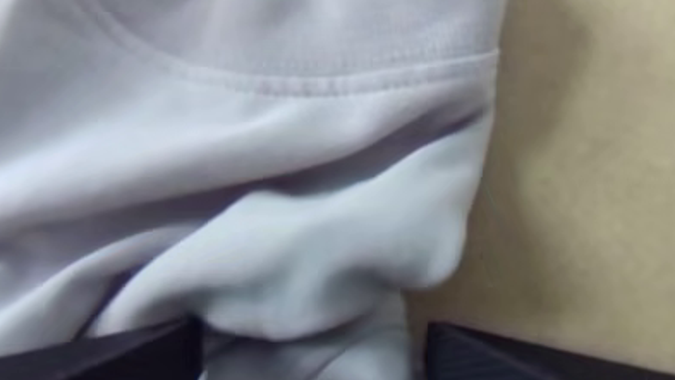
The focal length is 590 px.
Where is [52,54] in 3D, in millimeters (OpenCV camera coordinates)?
(-58, -28, 108)

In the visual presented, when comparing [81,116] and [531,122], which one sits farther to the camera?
[531,122]

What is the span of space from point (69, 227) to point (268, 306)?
0.041m

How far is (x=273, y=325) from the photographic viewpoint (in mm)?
100

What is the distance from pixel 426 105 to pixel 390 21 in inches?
0.67

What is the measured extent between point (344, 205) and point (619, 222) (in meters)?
0.064

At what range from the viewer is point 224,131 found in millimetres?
102

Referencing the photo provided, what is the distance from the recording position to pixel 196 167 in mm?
101

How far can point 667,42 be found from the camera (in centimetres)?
12.2

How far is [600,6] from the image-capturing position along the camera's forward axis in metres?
0.127

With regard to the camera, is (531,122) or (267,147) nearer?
(267,147)

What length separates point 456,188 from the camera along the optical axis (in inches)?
3.95

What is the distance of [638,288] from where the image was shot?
0.116 m

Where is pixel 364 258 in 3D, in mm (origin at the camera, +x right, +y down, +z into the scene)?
(5, 11, 97)

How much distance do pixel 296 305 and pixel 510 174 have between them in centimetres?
5.8

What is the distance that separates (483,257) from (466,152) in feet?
0.104

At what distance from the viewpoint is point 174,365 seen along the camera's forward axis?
91 millimetres

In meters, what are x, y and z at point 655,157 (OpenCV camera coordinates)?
(0.072, -0.007, 0.119)

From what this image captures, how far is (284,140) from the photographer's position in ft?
0.334
